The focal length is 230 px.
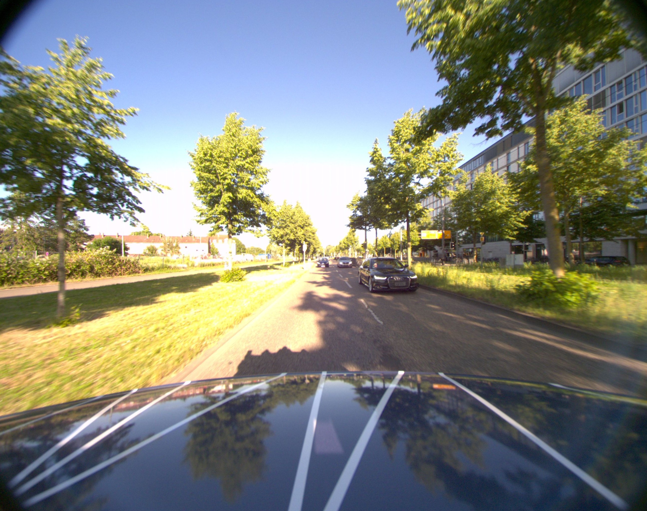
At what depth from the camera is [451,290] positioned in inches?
339

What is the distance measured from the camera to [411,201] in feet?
50.5

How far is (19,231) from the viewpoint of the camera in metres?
56.7

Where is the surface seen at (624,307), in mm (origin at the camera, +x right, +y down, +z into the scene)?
(6502, 1076, 4928)

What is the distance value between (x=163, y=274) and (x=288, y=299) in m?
18.9

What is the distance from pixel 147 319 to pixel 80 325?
4.60 ft

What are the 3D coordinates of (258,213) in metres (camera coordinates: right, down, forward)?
(-4.53, -3.03, 15.47)

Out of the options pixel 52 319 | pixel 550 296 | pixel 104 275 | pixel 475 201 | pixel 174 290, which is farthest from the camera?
pixel 475 201

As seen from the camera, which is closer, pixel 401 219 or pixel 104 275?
pixel 401 219

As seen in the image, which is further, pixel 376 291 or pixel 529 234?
pixel 529 234

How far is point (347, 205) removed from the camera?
24.7 meters

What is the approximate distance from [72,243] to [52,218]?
299 feet

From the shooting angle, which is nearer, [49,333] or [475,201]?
[49,333]

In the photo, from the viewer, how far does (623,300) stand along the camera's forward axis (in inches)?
196

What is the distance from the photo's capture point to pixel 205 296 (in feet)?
33.4

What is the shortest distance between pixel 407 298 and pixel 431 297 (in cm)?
101

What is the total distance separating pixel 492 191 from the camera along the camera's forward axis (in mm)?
22357

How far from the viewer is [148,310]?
304 inches

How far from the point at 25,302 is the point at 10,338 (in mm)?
5388

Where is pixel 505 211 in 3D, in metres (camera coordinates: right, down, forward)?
(18.42, -4.73, 23.15)

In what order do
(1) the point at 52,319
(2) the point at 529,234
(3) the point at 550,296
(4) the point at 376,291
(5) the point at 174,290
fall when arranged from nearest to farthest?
1. (3) the point at 550,296
2. (1) the point at 52,319
3. (4) the point at 376,291
4. (5) the point at 174,290
5. (2) the point at 529,234

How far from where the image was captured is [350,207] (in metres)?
24.5

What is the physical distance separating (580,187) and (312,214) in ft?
121
